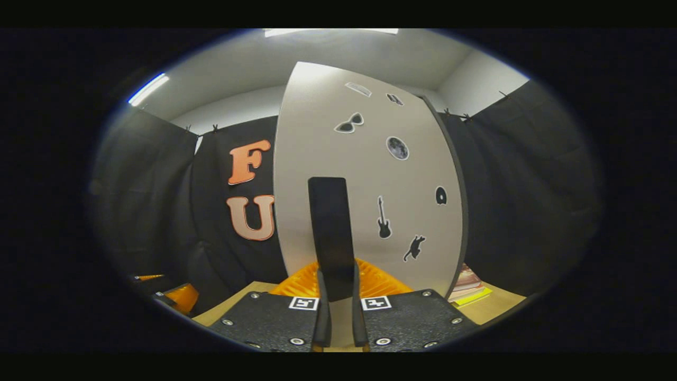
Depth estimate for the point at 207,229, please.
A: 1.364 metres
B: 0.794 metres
B
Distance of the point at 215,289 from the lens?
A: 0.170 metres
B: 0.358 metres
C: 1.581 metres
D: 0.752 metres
D
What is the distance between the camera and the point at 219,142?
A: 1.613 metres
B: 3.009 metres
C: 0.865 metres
C
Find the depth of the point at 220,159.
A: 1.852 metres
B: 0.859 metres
B
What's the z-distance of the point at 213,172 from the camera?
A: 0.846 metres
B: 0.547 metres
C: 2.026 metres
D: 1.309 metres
A
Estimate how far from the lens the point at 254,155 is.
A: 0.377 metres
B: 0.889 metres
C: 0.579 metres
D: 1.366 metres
B
